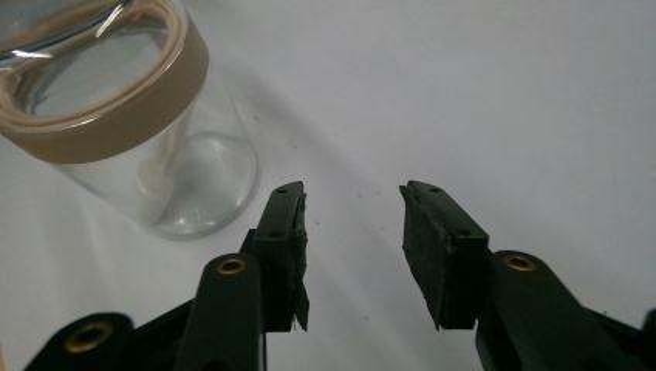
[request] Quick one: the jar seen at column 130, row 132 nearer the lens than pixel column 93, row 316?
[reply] no
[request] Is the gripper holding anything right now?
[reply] No, the jaws are open with nothing between them.
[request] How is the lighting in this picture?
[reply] The lighting is rather dim and grey, with soft shadows on the surface.
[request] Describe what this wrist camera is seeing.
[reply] Two black gripper jaws reach up from the bottom of the view, open over a plain pale surface. At the upper left is a clear container with a tan band around its rim, partly cut off by the edge of the photo. A few tiny specks are scattered on the surface.
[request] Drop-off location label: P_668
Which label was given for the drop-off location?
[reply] The drop-off location is labelled P_668.
